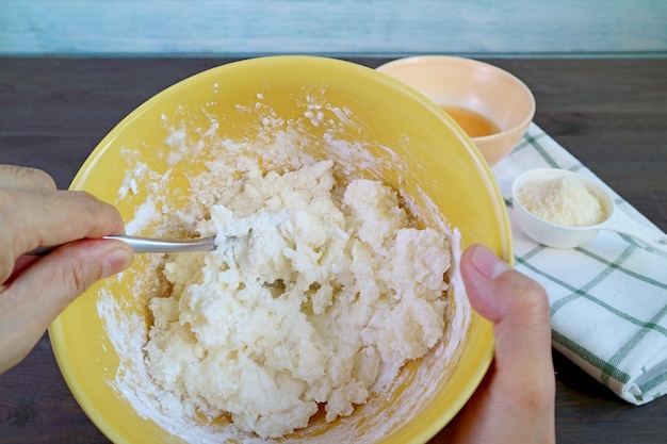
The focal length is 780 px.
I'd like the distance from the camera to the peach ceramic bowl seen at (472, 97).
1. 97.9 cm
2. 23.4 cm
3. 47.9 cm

3.

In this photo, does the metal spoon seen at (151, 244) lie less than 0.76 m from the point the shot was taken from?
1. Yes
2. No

1.

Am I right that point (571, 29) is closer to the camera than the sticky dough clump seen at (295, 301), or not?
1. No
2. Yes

1.

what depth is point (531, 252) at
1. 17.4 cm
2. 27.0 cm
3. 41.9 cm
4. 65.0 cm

3.

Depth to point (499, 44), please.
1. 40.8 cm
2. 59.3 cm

2.

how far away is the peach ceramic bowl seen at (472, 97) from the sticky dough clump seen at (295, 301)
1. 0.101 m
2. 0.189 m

2.

